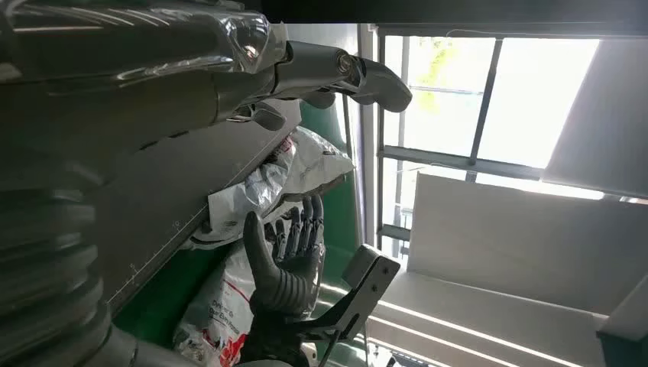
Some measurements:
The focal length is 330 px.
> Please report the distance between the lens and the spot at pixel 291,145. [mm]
451
